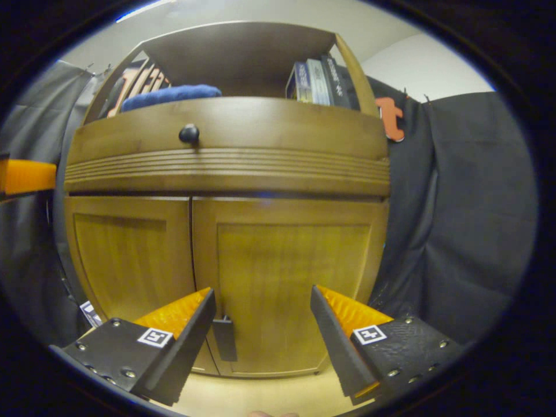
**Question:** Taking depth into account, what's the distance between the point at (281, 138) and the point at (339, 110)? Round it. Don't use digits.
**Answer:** Four inches

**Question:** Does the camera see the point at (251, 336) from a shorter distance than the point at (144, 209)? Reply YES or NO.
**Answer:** NO

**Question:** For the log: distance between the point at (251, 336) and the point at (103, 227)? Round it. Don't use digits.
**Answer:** Twelve inches

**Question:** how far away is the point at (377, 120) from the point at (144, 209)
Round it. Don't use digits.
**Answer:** Fourteen inches

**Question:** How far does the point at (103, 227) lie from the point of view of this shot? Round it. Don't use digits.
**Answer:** Seven inches

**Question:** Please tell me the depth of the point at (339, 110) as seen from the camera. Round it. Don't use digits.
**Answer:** Eight inches

